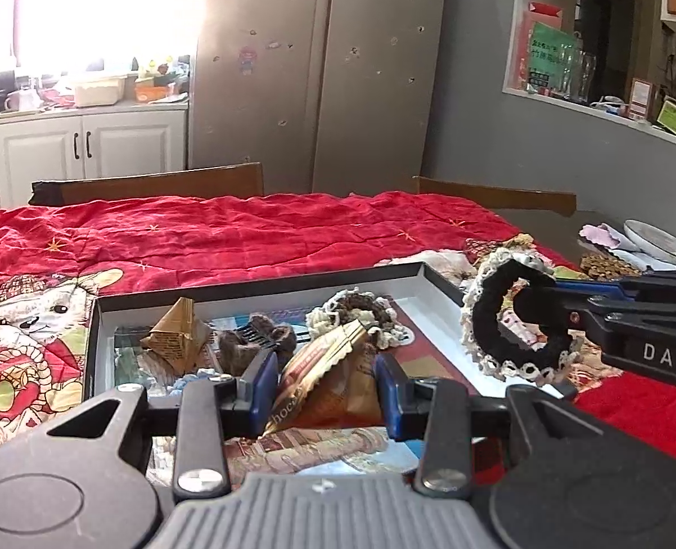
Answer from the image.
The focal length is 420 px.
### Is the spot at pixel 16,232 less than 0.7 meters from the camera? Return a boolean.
true

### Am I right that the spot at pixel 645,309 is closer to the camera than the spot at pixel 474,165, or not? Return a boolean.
true

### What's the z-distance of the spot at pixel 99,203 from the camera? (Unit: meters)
0.532

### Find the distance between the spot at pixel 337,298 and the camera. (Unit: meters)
0.343

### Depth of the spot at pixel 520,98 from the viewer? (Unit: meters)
1.207

